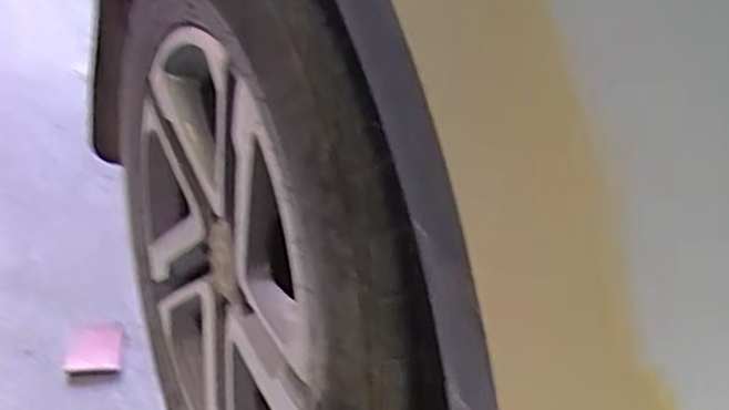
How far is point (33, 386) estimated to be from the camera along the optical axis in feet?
3.078

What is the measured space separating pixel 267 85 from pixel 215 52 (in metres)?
0.115

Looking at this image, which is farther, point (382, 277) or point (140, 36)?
point (140, 36)

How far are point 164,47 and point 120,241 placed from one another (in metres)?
0.570

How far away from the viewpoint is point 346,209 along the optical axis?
17.43 inches

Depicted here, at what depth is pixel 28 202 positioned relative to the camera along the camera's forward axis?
1257 millimetres

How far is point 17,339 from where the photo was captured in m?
0.992

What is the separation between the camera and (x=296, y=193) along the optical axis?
48.1 centimetres

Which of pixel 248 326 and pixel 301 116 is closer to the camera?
pixel 301 116

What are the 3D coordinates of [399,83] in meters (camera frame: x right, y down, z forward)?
(0.014, -0.050, 0.300)

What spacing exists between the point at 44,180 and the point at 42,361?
0.436 m

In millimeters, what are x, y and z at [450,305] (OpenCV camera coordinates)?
(38, 45, 328)

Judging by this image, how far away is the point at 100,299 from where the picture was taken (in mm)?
1068

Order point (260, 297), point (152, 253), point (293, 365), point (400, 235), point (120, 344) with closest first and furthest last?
point (400, 235)
point (293, 365)
point (260, 297)
point (152, 253)
point (120, 344)

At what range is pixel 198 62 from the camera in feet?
2.038

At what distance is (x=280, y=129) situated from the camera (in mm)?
478

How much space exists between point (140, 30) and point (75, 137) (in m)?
0.727

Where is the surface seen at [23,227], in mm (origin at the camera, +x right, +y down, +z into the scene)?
(-554, 37, 1193)

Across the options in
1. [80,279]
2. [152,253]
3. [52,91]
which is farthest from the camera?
[52,91]

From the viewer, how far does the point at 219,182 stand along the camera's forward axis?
650 millimetres

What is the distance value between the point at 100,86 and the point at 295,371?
1.684 feet

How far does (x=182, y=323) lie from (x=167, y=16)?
0.347 metres

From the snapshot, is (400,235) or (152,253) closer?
(400,235)
